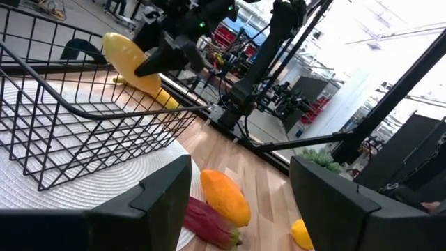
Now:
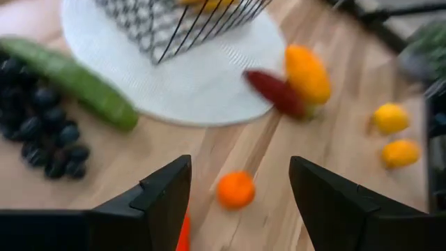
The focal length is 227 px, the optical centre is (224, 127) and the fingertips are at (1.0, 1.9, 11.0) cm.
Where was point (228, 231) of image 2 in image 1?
out of view
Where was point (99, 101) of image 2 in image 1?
out of view
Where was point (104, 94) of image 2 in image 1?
out of view
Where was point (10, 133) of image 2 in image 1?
out of view
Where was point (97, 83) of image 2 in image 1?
out of view
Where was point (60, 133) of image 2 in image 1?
out of view
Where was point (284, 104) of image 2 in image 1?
[208, 230]
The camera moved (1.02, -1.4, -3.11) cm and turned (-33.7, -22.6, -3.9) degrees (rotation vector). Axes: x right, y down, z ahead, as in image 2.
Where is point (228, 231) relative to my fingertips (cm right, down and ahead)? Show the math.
Match in image 1: out of view, so can't triangulate
Depth by eye ≈ 25.6 cm
Right of the camera ≈ 0.4 cm
Down from the camera ≈ 11.9 cm
From the fingertips = (right, down, depth) - fingertips = (0.4, 11.9, 25.6) - (1.0, 1.9, 11.0) = (-0.6, 10.0, 14.6) cm
Would the fingertips close on that exact spot? no
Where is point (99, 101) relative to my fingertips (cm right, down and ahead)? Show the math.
Match in image 1: out of view, so can't triangulate
Depth by eye ≈ 23.4 cm
Right of the camera ≈ -13.1 cm
Down from the camera ≈ -2.7 cm
From the fingertips = (right, down, depth) - fingertips = (-13.1, -2.7, 23.4) - (1.0, 1.9, 11.0) = (-14.1, -4.6, 12.4) cm
Would the fingertips close on that exact spot? no
